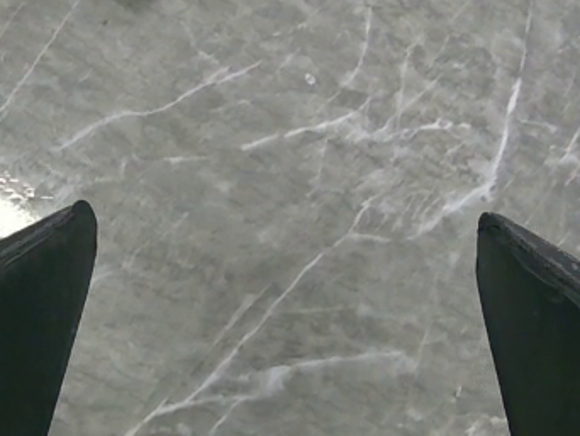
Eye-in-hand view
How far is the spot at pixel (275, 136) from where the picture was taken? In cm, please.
About 39.9cm.
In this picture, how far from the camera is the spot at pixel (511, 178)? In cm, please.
That's 46.3cm.
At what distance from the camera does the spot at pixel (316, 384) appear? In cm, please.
The camera is 38.5cm from the spot at pixel (316, 384).
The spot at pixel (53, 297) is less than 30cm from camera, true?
Yes
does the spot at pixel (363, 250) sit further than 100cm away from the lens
No
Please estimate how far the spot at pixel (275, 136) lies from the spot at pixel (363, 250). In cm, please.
The distance is about 8.8cm.
